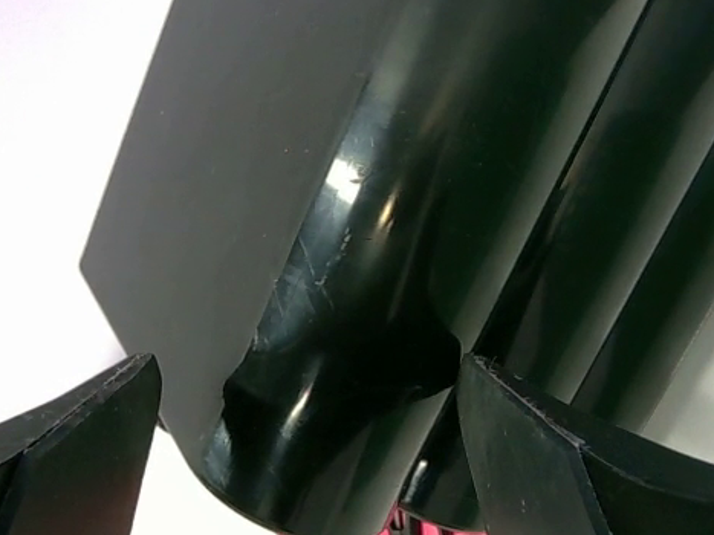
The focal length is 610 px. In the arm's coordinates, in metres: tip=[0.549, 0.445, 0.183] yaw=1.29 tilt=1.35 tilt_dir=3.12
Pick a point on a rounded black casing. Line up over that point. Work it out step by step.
Rounded black casing: pixel (324, 190)
Going straight down, the gripper lands at: (305, 363)
Error right in the picture ≈ 0.025 m
Error up in the picture ≈ 0.031 m
Picture right, in the arm's axes = (cos(yaw), sin(yaw)) = (cos(1.29), sin(1.29)) = (0.277, 0.961)
Picture up, in the arm's axes = (-sin(yaw), cos(yaw)) = (-0.961, 0.277)
Move = error right · picture right + error up · picture up = 0.025 · (0.277, 0.961) + 0.031 · (-0.961, 0.277) = (-0.023, 0.033) m
Goal = tip + move = (0.549, 0.445) + (-0.023, 0.033) = (0.526, 0.478) m
Length of the move = √((-0.023)² + 0.033²) = 0.040 m
Lined up before the move (within 0.02 m)? 0.040 ≥ 0.02, so no
